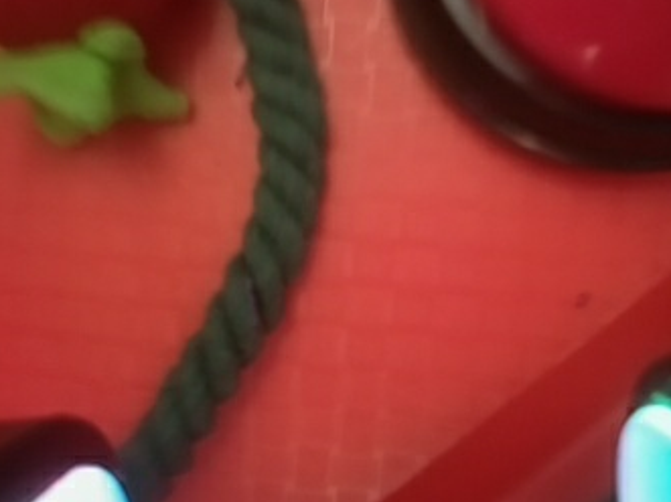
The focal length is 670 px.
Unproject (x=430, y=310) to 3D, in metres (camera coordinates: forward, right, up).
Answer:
(0.124, 0.018, -0.011)

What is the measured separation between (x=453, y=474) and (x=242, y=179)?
67 mm

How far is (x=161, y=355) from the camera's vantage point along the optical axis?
0.13 m

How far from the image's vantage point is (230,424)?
0.13 m

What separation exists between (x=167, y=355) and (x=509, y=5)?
0.289 ft

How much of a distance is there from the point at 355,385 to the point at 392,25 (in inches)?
2.67

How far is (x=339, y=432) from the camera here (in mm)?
128

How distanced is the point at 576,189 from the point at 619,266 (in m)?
0.02

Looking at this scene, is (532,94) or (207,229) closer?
(532,94)

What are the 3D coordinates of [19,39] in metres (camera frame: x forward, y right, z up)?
(0.107, -0.051, 0.034)

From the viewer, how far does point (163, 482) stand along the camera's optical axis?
0.403 feet

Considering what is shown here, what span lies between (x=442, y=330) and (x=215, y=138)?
5.6 centimetres

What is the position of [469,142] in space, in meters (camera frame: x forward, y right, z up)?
(0.121, 0.024, 0.020)

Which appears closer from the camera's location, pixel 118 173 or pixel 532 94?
pixel 532 94

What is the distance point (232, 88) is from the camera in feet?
0.41

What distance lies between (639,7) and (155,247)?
94 mm

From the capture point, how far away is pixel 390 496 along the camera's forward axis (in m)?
0.13

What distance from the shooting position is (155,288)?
13.0cm

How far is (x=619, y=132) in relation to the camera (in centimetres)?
10.4

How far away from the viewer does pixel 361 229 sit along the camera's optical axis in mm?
125
